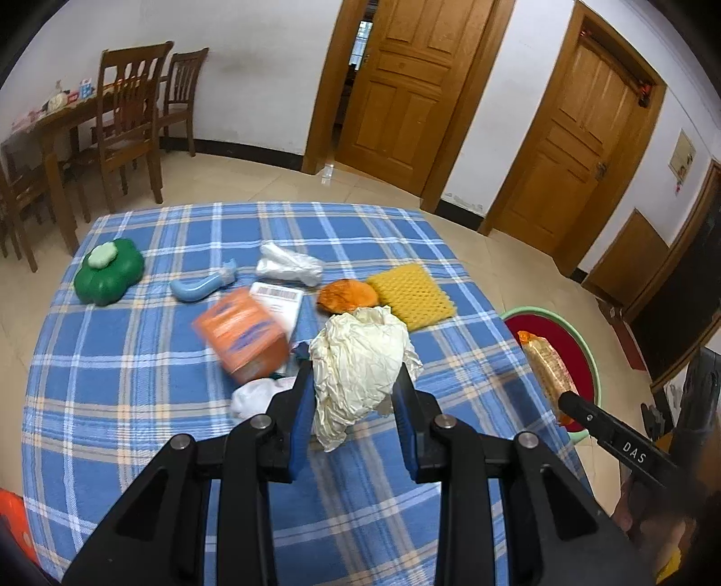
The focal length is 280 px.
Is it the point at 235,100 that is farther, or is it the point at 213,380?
the point at 235,100

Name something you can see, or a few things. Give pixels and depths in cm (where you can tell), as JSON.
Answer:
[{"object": "bin", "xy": [563, 342], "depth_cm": 39.8}, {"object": "green flower-shaped box", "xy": [108, 270]}, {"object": "yellow sponge", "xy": [410, 295], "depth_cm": 29.4}, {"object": "packet", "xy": [543, 367], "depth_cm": 19.9}, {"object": "orange wrapper", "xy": [347, 295], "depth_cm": 26.3}, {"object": "white cloth", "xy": [257, 396], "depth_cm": 15.1}]

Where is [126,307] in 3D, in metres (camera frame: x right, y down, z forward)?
(-0.232, 0.009, 0.207)

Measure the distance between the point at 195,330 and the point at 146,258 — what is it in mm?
134

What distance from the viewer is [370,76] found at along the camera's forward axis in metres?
1.564

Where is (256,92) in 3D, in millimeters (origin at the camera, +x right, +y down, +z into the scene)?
(-699, -1421, 1429)

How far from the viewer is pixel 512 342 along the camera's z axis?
0.303m

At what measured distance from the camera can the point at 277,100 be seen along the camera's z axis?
4.825 ft

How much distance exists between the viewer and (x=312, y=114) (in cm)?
152.3

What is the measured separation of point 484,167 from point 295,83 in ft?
4.441

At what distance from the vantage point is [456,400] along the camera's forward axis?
0.763 feet

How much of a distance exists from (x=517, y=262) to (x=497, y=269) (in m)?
0.324

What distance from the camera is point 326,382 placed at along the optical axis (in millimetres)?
103

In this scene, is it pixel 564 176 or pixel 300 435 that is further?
pixel 564 176

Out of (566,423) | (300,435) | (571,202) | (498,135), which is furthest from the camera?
(571,202)

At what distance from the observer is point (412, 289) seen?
0.989ft

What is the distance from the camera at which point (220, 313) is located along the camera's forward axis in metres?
0.163

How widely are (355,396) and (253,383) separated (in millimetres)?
85
